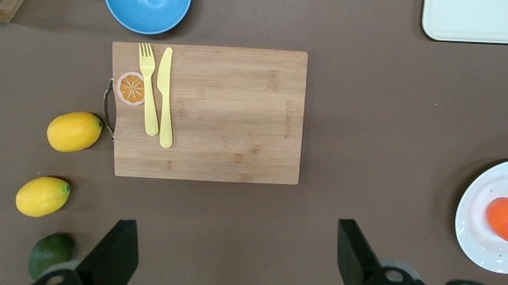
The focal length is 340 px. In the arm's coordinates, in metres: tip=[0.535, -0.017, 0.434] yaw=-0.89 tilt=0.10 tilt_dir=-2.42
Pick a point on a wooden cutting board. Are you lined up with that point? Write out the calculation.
Wooden cutting board: at (236, 98)
Going straight down, the gripper lands at: (252, 86)
Gap right in the picture ≈ -0.029 m
Gap up in the picture ≈ -0.019 m
Picture right, in the arm's axes = (cos(yaw), sin(yaw)) = (cos(-0.89), sin(-0.89)) = (0.629, -0.777)
Picture up, in the arm's axes = (-sin(yaw), cos(yaw)) = (0.777, 0.629)
Move = gap right × picture right + gap up × picture up = -0.029 × (0.629, -0.777) + (-0.019) × (0.777, 0.629) = (-0.033, 0.011) m
New position = tip + move = (0.535, -0.017) + (-0.033, 0.011) = (0.502, -0.006) m
Distance to move = √((-0.033)² + 0.011²) = 0.035 m
Lined up (within 0.02 m)? 0.035 ≥ 0.02, so no
